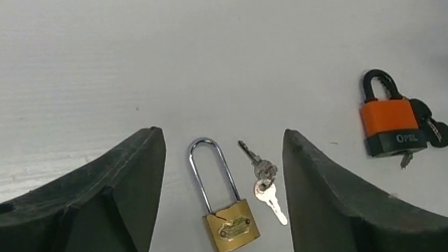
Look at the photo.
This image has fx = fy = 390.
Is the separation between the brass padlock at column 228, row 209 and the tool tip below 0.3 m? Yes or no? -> Yes
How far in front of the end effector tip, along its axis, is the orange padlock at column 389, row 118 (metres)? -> 0.096 m
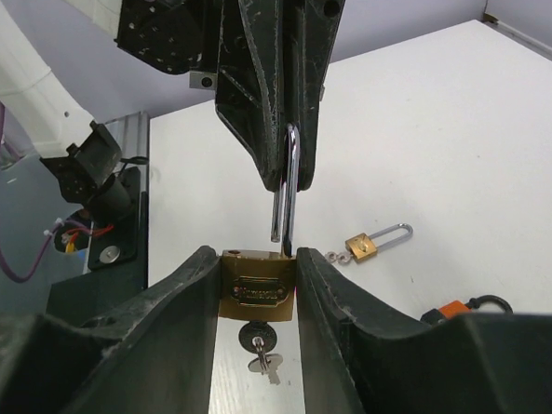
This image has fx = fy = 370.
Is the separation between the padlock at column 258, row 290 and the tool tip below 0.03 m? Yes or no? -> Yes
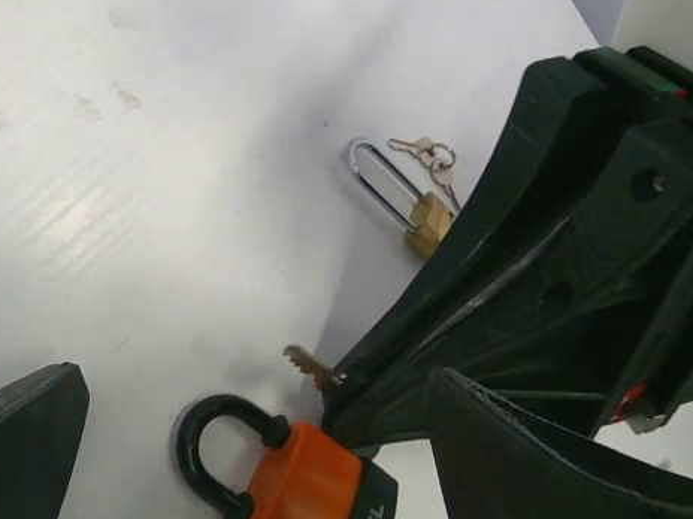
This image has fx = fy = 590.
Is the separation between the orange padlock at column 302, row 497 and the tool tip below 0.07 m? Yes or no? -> Yes
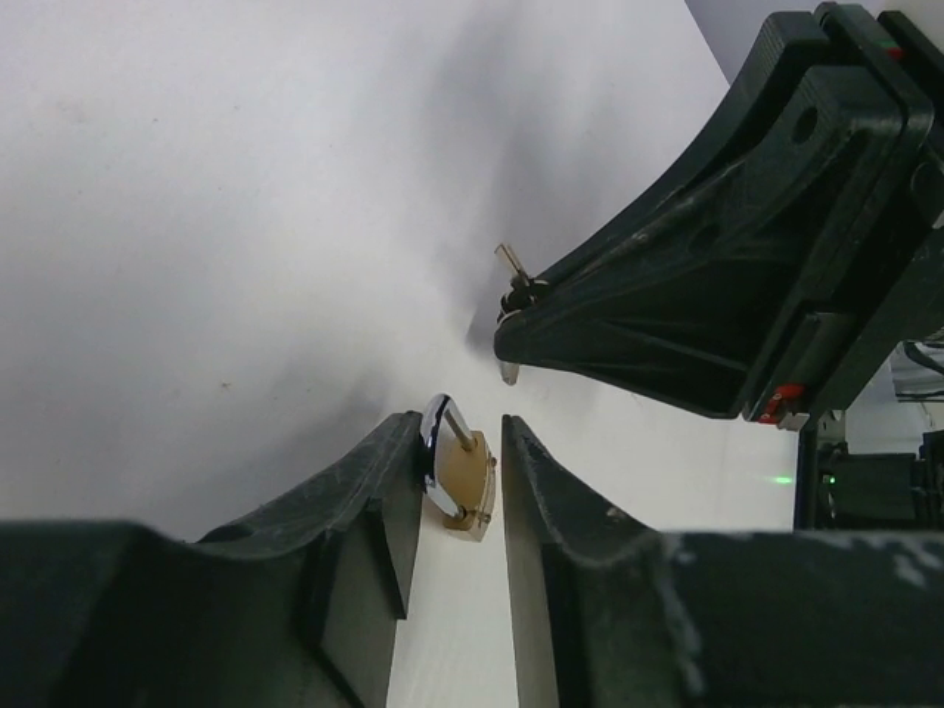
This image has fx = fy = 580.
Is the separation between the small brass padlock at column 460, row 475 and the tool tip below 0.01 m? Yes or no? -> No
